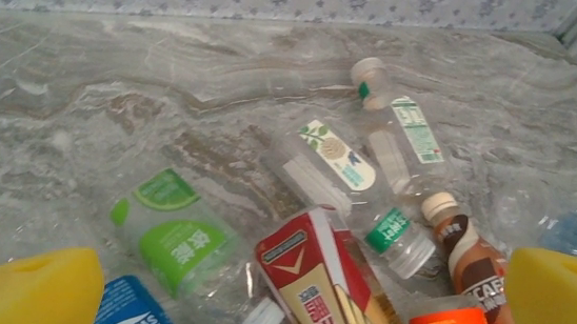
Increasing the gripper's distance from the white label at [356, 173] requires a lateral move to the left.
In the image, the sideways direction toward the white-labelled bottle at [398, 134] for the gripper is right.
